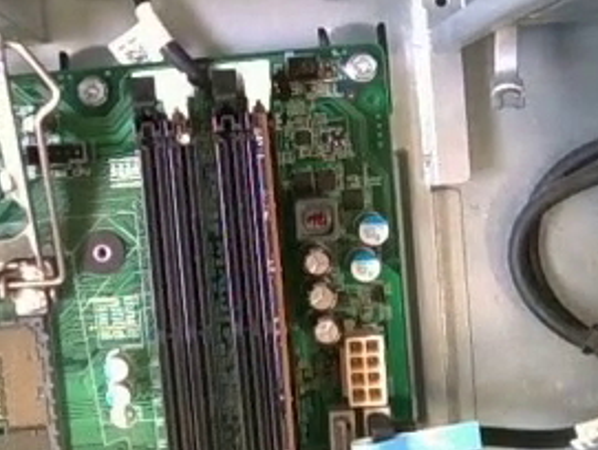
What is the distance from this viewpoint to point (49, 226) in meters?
0.23

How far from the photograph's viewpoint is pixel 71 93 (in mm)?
229

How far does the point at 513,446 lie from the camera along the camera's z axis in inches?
9.45

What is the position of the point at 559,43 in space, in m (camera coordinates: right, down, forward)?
(0.073, -0.051, 0.250)

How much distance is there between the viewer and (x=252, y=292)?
0.23 meters

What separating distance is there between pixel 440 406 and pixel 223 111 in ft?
0.35

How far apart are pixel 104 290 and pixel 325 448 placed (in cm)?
7.3

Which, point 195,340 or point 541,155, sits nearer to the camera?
point 195,340

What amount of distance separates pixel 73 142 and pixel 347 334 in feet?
0.28

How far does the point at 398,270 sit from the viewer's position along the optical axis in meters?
0.24

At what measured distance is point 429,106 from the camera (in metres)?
0.24

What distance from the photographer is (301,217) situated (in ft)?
0.75

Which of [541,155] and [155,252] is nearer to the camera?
[155,252]

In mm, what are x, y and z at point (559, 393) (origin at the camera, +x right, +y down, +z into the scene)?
(75, 49, 260)

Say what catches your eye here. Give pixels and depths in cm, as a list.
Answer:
- ram (268, 314): 23.1 cm

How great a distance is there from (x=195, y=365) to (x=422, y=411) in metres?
0.07

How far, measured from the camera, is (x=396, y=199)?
238 millimetres
